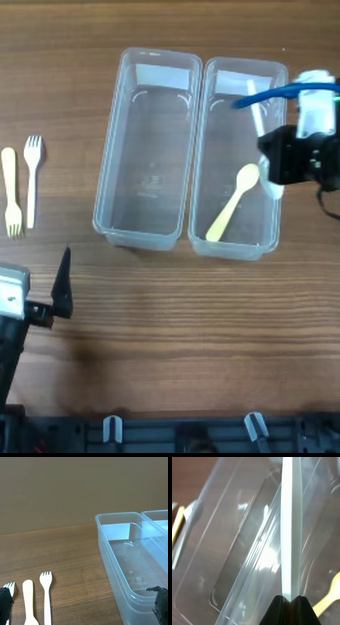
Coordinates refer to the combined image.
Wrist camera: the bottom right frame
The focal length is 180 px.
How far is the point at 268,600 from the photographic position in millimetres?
293

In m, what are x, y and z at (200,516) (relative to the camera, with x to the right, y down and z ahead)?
(-0.122, -0.055, 0.437)

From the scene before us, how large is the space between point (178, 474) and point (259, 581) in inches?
15.69

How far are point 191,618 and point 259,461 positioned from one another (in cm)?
32.2

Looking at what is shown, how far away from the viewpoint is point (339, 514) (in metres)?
0.263

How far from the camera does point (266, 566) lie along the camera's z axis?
0.310 metres

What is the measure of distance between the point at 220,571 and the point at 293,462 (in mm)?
302

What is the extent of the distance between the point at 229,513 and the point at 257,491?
0.076m

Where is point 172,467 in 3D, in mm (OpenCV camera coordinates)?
(-233, -208, 560)

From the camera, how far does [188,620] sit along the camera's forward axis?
0.376 metres

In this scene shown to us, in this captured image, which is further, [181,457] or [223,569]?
[181,457]

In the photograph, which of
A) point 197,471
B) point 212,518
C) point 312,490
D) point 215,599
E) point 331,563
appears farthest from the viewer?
point 197,471

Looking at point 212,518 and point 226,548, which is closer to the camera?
point 226,548

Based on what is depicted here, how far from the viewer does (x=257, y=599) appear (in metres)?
0.304

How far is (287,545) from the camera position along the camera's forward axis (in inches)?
3.65

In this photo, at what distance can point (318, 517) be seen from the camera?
0.920 feet

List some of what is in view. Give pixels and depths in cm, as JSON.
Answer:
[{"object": "white plastic utensil", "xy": [292, 522], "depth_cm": 9.2}]

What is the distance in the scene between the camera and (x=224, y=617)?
33.2 centimetres
